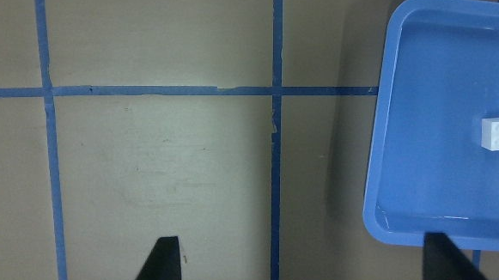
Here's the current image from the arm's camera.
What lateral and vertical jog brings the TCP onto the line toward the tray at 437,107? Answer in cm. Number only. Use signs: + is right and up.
[17.3, 1.7]
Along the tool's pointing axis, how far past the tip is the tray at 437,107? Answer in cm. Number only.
28.4
